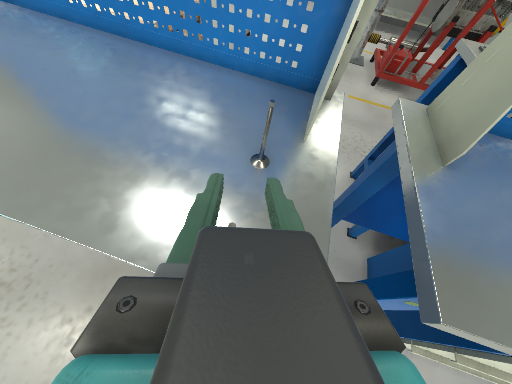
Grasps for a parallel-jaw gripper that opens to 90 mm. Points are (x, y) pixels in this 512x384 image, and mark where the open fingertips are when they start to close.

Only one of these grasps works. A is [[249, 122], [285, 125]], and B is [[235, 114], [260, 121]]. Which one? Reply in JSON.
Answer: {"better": "A", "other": "finger_hits_object"}

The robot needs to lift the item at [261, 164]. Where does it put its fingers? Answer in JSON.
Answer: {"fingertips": [[257, 121], [278, 126]]}

